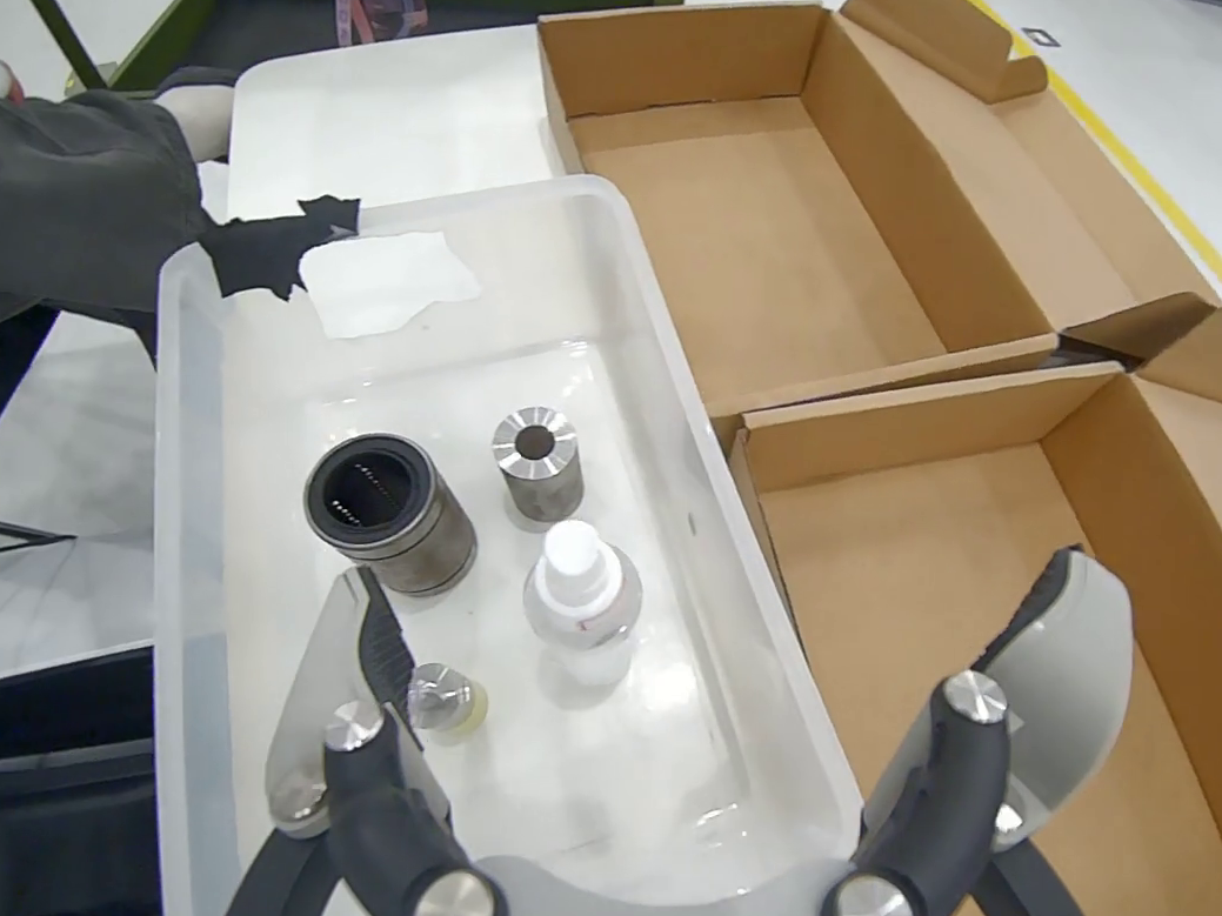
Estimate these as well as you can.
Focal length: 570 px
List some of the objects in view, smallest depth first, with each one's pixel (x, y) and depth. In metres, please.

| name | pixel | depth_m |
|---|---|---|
| silver metal cylinder | [380, 501] | 0.258 |
| silver metal cylinder | [535, 449] | 0.270 |

